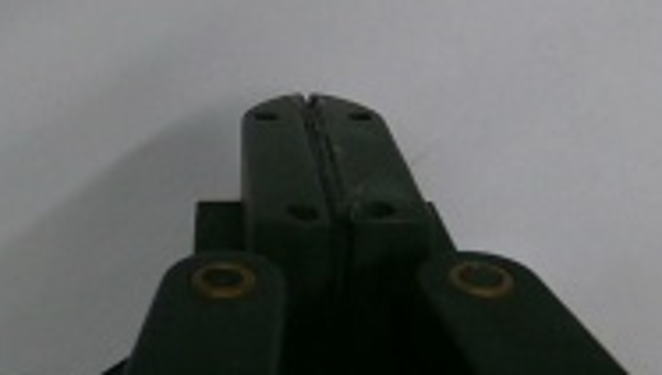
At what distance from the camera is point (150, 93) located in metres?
0.115

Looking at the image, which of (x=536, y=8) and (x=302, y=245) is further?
(x=536, y=8)

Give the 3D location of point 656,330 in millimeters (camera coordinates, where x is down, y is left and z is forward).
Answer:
(22, -51, 127)

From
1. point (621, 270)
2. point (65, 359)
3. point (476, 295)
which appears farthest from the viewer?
point (621, 270)

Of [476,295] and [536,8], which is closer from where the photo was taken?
[476,295]

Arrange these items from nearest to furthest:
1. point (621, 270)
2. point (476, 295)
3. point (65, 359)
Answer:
point (476, 295), point (65, 359), point (621, 270)

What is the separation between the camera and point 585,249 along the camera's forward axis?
12.7cm

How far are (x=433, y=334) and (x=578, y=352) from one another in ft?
0.041

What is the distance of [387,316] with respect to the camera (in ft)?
0.267

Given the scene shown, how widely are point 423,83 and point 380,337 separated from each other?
0.181 ft

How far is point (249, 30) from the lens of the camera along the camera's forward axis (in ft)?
0.395

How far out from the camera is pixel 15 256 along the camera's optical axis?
0.352 ft

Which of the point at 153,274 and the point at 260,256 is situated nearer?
the point at 260,256

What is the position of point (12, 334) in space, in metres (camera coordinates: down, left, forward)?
(0.021, 0.045, 0.106)

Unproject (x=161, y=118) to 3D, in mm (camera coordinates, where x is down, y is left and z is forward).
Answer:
(-11, 26, 115)

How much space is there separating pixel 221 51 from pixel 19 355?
0.054 metres

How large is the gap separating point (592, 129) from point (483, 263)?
60 mm

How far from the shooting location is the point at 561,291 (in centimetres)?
12.5

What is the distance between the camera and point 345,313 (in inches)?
3.19

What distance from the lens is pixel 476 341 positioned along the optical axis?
0.222 ft

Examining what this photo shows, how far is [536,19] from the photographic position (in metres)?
0.132

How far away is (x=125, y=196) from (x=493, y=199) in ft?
0.188
